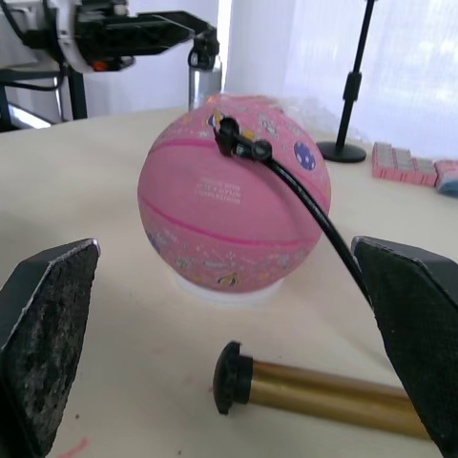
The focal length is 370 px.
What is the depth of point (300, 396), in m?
0.234
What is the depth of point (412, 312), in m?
0.075
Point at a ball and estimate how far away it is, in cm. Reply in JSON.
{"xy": [222, 219], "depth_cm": 27.1}
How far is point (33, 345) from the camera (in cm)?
6.4
